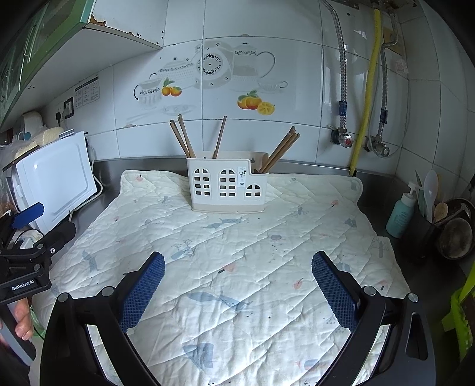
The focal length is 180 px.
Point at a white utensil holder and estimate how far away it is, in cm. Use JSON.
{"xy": [226, 184], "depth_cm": 42.7}
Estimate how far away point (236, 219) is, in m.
0.440
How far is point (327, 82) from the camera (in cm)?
37.3
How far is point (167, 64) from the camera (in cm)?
39.1
